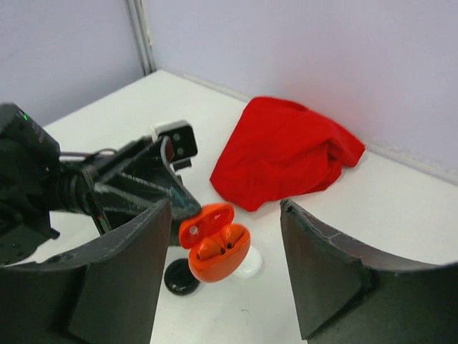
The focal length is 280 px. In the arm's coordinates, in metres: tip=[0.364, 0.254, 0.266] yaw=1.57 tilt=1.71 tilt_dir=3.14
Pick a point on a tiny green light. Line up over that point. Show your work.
Tiny green light: at (24, 116)
Spot straight below the gripper: (227, 257)
Gap right in the image ≈ -0.172 m
Gap up in the image ≈ 0.107 m
Image right, in the arm's axes = (cos(yaw), sin(yaw)) = (cos(1.57), sin(1.57)) = (0.001, 1.000)
Image up, in the arm's axes = (-sin(yaw), cos(yaw)) = (-1.000, 0.001)
Move = gap right · image right + gap up · image up = -0.172 · (0.001, 1.000) + 0.107 · (-1.000, 0.001) = (-0.107, -0.172) m
Goal = tip + move = (0.364, 0.254) + (-0.107, -0.172) = (0.257, 0.082) m
Distance to move = √((-0.107)² + (-0.172)²) = 0.203 m
Lined up before the move (within 0.02 m)? 0.203 ≥ 0.02, so no
